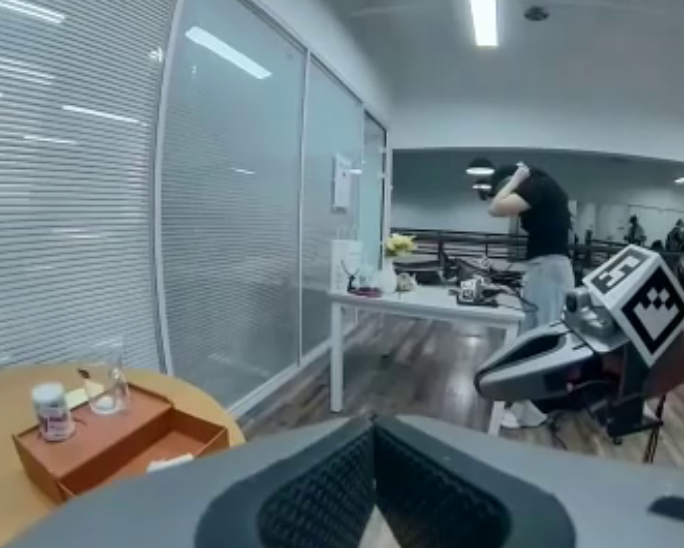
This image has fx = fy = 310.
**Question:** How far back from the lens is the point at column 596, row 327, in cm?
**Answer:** approximately 21.6 cm

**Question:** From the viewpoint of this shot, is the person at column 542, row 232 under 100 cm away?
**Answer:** no

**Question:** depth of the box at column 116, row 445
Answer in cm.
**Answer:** approximately 39.6 cm

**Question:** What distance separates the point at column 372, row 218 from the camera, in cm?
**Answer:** approximately 362.1 cm

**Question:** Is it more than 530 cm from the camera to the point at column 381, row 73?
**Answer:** no

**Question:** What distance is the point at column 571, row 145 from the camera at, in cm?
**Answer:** approximately 284.0 cm

